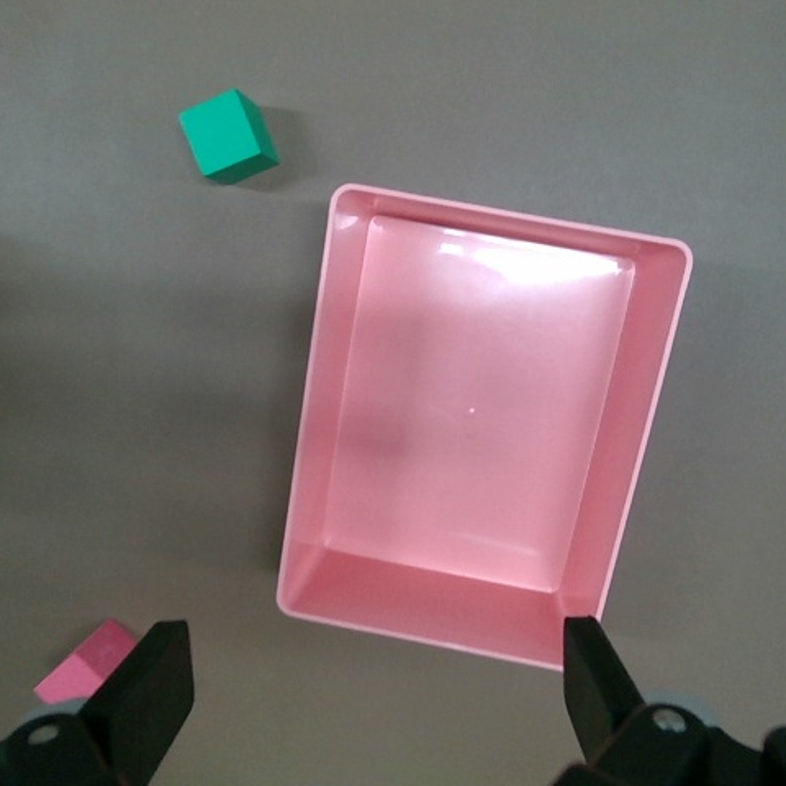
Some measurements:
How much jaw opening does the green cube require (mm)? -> 62 millimetres
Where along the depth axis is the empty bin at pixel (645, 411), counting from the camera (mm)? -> 435 millimetres
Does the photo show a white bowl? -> nope
